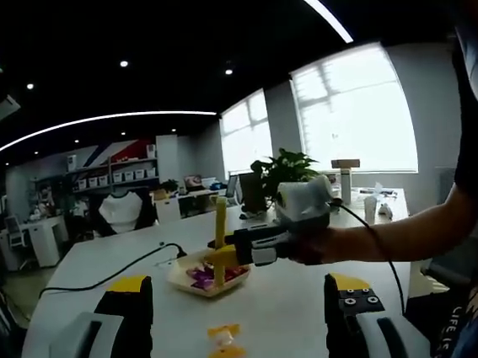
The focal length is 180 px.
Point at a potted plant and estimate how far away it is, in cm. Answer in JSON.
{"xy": [280, 168], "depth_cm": 90.7}
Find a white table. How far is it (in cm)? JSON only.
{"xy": [285, 312], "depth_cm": 26.1}
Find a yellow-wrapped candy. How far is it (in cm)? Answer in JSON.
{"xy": [224, 343], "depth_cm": 20.3}
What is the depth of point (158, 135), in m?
4.745
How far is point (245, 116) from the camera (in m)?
3.483
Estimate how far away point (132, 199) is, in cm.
103.9
